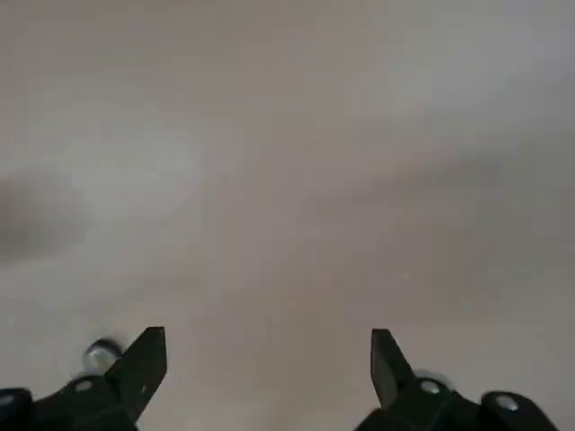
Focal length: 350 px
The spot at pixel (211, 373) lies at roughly 53.1 cm from the camera.
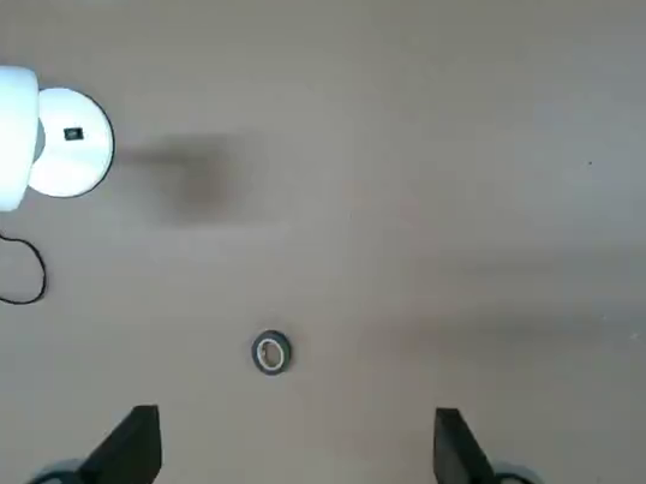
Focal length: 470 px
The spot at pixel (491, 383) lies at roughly 58.8 cm from the camera.
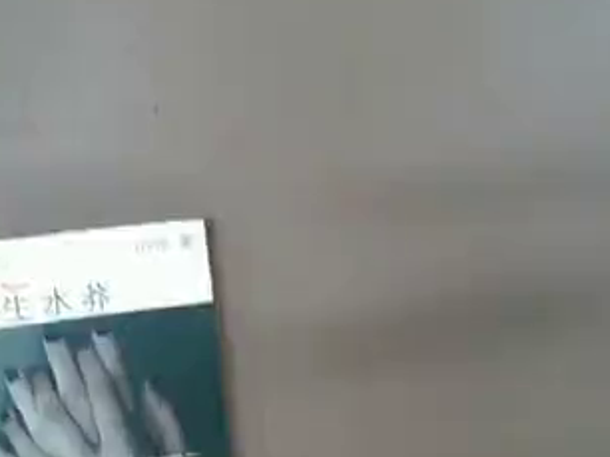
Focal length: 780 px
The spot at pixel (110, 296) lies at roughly 45.2 cm from the camera.
